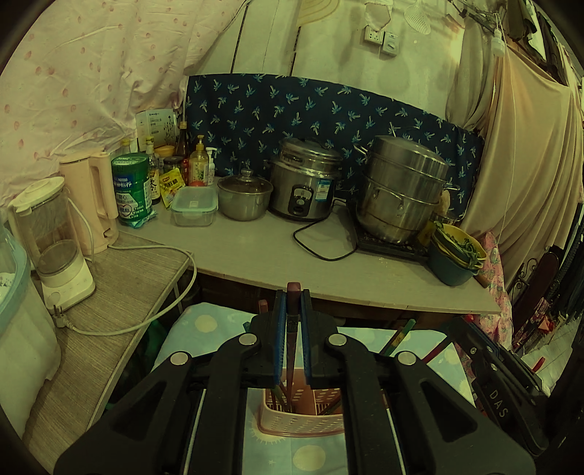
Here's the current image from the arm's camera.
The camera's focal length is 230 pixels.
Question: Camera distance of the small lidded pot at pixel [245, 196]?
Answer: It's about 67.5 cm away.

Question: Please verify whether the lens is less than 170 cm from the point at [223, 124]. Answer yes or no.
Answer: yes

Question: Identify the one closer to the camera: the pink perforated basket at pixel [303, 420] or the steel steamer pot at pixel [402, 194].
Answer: The pink perforated basket is nearer the lens.

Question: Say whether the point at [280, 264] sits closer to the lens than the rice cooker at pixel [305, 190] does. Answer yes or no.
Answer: yes

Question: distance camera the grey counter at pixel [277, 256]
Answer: It's 60.3 cm away.

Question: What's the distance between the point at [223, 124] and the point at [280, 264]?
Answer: They're about 72.7 cm apart.

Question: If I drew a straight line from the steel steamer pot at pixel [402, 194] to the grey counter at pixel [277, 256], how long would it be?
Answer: Just about 40.3 cm.

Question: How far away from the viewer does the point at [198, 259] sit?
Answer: About 52.8 cm.

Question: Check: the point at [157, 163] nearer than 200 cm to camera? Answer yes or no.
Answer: yes

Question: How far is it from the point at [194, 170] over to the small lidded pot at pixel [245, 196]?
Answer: The distance is about 29.3 cm.

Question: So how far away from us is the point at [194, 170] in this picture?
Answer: I'd estimate 78.8 cm.

